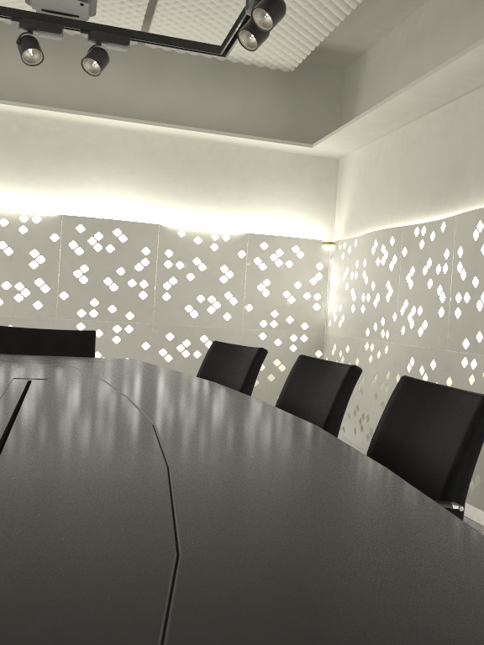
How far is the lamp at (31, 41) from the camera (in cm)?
319.2
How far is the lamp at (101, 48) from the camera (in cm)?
329.4
